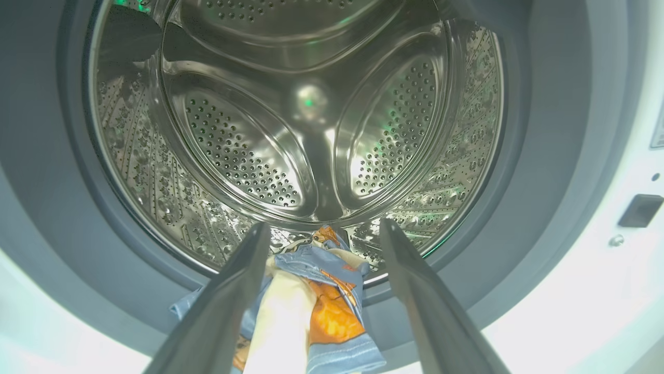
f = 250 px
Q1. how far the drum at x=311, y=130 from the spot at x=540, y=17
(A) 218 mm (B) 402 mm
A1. B

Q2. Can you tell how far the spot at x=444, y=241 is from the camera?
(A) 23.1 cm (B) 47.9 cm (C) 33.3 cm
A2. A

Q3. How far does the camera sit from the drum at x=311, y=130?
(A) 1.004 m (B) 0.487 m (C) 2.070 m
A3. B

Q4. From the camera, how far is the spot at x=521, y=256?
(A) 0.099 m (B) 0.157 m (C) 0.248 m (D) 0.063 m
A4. B

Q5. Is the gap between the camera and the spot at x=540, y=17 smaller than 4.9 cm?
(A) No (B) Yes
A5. A

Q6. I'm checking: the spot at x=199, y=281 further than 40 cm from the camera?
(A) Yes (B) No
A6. B

